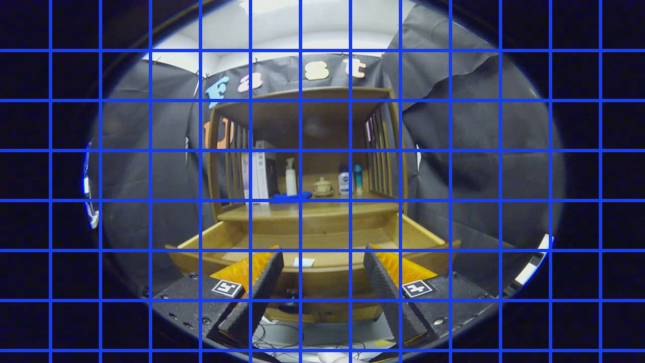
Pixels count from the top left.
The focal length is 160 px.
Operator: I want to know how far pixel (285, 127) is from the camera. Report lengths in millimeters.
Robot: ~726 mm
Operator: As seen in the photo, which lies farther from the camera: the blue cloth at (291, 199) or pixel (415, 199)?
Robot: pixel (415, 199)
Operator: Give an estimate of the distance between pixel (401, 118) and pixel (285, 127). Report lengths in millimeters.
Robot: ~878 mm
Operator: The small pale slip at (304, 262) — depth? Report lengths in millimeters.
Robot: ~352 mm
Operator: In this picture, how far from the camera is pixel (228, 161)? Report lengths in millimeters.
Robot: ~501 mm
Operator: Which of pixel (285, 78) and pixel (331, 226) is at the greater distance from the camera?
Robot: pixel (285, 78)
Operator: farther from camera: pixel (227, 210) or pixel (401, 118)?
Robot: pixel (401, 118)
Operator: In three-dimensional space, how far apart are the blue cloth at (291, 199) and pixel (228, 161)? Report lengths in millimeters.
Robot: ~291 mm
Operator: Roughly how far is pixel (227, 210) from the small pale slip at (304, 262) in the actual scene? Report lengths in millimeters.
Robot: ~321 mm
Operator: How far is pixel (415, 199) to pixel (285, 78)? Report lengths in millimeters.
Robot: ~1523 mm
